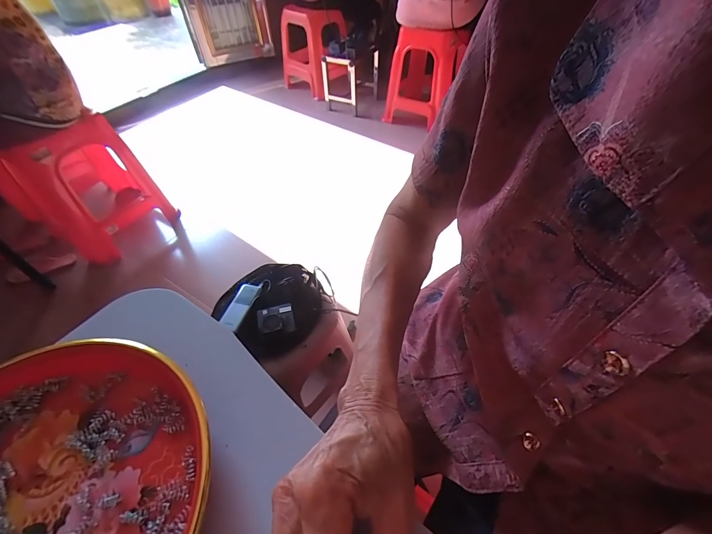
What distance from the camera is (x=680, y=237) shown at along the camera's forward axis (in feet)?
0.451

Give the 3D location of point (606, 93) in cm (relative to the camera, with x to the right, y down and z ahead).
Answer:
(11.5, -8.0, 15.3)

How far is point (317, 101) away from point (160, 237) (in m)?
1.425

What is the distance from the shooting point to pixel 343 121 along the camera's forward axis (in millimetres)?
2186

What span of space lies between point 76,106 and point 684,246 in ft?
5.277

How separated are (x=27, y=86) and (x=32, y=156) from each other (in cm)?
23.4

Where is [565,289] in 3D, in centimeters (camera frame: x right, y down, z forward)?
(12.9, 1.4, 20.6)

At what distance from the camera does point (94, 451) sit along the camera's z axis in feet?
0.765

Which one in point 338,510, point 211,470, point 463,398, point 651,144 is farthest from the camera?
point 463,398

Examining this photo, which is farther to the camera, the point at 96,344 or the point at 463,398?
the point at 463,398

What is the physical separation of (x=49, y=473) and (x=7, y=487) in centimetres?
2.3

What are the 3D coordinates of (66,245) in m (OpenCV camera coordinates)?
(-1.308, -0.095, 1.508)

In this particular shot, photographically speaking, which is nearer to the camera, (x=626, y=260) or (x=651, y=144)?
(x=651, y=144)

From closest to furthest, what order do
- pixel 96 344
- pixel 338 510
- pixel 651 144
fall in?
pixel 651 144 → pixel 338 510 → pixel 96 344

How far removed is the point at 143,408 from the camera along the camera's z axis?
251mm

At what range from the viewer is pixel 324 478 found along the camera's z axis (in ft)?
0.538

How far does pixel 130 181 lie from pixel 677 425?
83.99 inches

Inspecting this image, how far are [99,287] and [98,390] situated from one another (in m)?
1.539

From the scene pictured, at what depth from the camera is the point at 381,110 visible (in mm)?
2415

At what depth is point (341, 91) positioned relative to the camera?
7.377 feet

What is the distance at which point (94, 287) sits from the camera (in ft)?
4.818

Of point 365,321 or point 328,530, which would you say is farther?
point 365,321

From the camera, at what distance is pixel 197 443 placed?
0.236m
